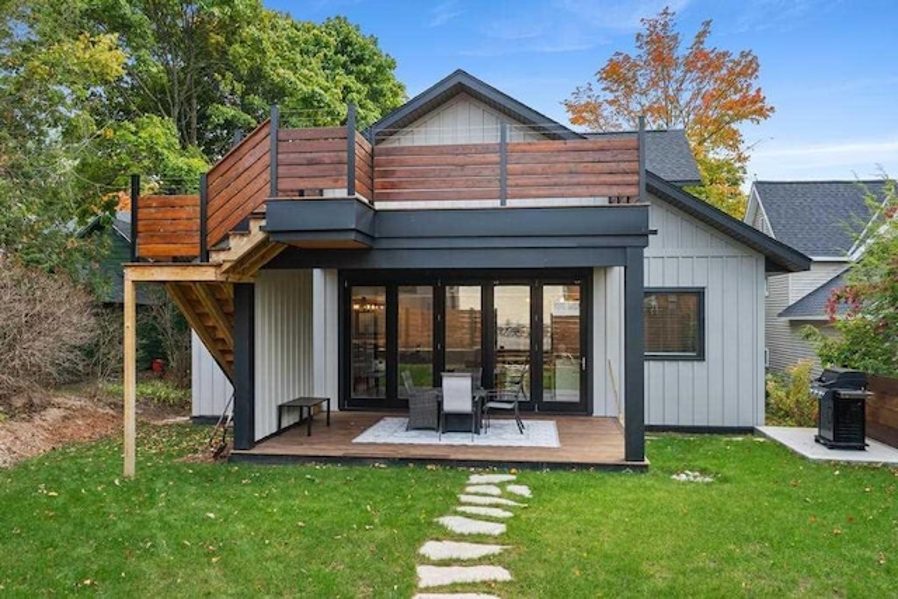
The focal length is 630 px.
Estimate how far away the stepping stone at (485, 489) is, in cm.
595.7
